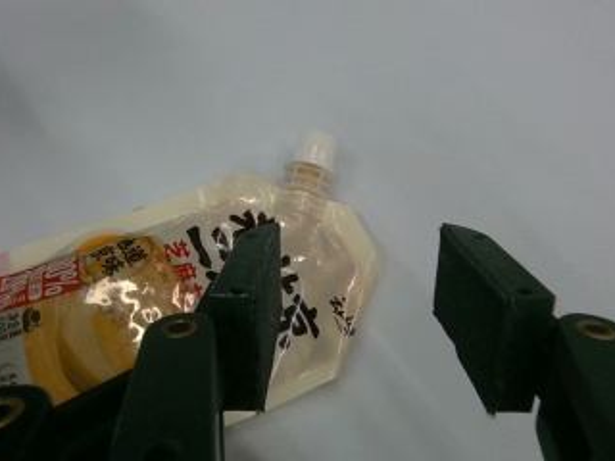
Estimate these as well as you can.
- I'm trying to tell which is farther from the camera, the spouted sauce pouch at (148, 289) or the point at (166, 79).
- The point at (166, 79) sits farther back.
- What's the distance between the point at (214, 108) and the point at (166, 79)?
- roughly 3.1 cm
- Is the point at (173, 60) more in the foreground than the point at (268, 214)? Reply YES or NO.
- NO
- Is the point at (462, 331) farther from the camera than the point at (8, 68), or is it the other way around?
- I'd go with the point at (8, 68).
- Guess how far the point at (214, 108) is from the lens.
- Maybe 20.7 cm.
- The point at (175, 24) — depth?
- I'd estimate 23.2 cm.
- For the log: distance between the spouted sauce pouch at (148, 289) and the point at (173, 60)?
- About 13.1 cm.
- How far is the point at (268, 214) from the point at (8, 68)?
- Approximately 15.7 cm.
